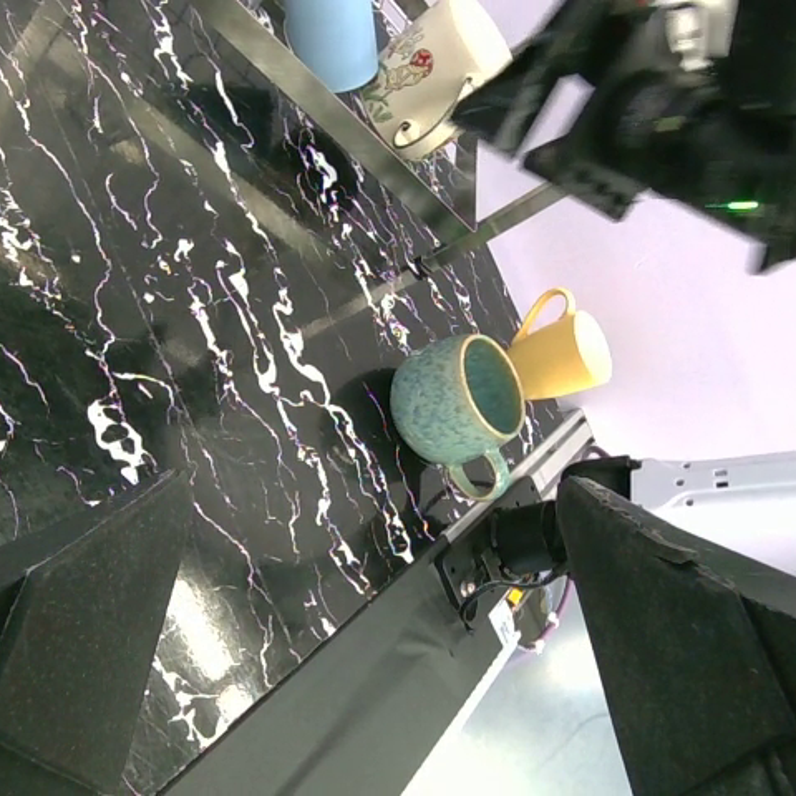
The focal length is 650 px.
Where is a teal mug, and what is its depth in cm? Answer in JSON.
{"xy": [458, 410], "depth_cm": 51.1}
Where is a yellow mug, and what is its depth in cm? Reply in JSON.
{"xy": [563, 360], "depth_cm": 67.2}
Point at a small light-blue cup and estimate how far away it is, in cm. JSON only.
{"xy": [330, 33], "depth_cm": 51.8}
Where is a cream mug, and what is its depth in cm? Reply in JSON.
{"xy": [451, 50], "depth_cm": 53.0}
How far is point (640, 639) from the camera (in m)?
0.104
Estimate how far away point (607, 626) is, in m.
0.119
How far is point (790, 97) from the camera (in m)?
0.253
